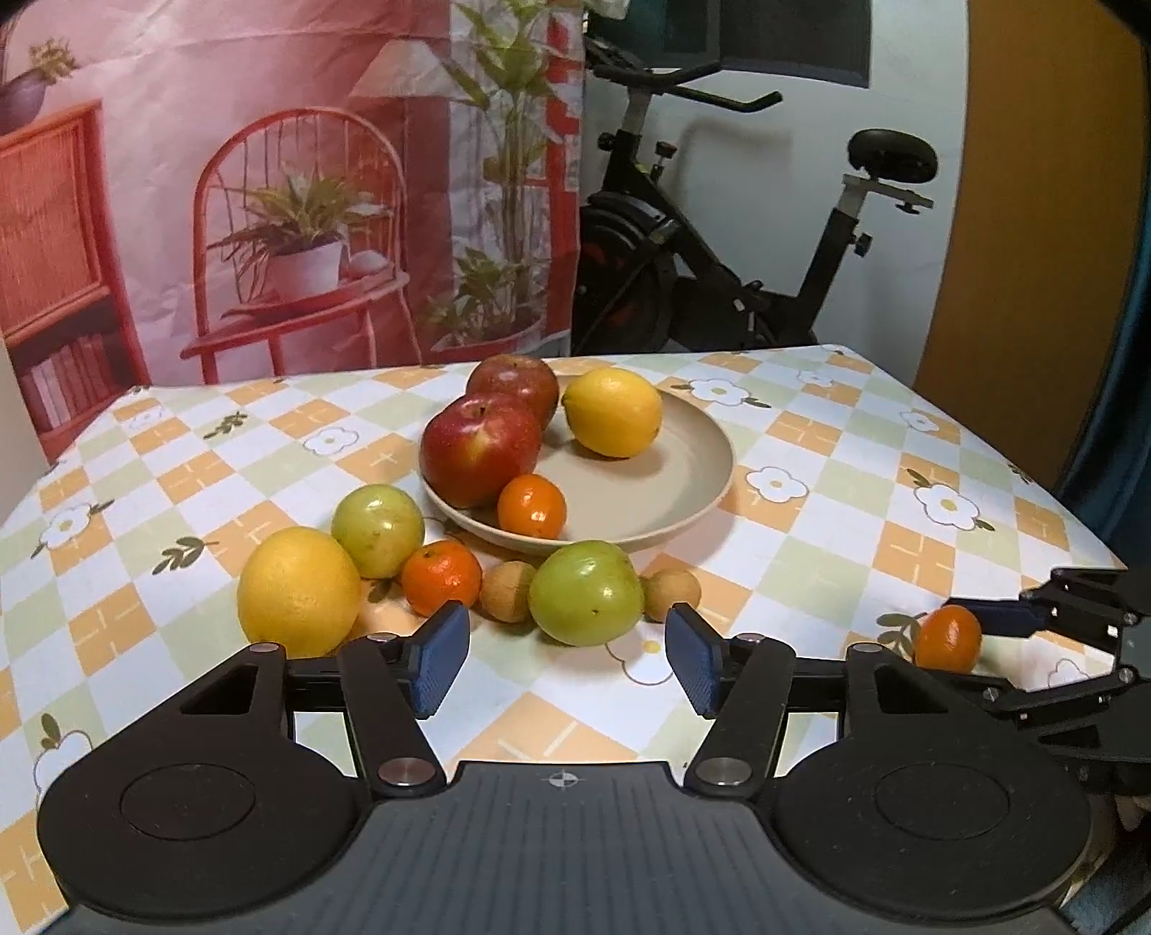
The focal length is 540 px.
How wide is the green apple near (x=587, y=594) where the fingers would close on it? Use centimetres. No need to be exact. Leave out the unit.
5
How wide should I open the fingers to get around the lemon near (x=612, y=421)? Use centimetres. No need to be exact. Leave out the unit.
6
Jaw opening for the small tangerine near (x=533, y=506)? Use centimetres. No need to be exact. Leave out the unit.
4
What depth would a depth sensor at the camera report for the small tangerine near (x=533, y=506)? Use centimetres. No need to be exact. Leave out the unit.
26
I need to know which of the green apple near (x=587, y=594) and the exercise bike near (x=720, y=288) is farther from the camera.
exercise bike
